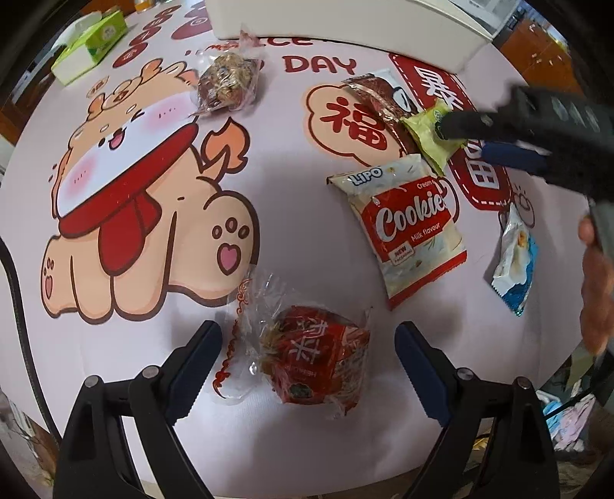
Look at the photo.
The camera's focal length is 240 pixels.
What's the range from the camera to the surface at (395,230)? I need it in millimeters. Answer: 118 millimetres
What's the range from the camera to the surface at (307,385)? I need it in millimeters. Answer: 86 millimetres
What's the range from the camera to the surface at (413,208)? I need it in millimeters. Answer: 122 millimetres
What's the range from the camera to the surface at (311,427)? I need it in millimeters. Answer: 111 millimetres
